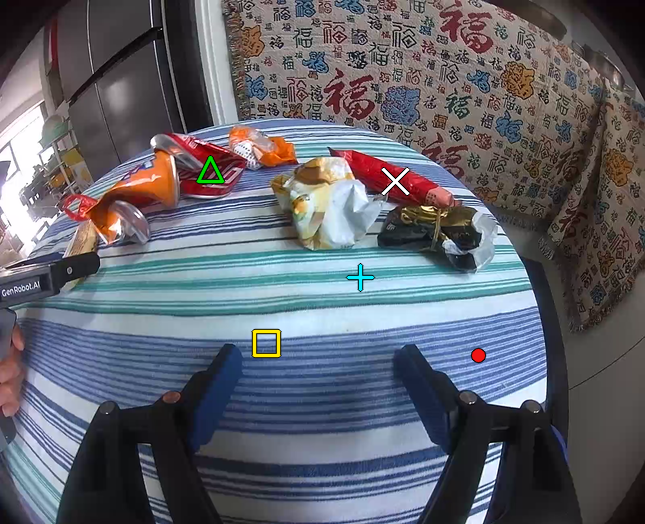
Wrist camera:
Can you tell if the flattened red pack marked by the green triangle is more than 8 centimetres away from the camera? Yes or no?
yes
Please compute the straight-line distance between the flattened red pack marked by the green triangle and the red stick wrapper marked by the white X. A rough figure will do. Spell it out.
fifteen centimetres
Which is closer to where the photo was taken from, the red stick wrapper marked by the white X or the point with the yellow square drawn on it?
the point with the yellow square drawn on it
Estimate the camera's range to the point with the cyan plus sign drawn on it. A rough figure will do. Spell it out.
fifteen centimetres
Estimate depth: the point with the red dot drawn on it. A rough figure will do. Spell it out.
eleven centimetres
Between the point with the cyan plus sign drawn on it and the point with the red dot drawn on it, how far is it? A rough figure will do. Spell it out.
nine centimetres
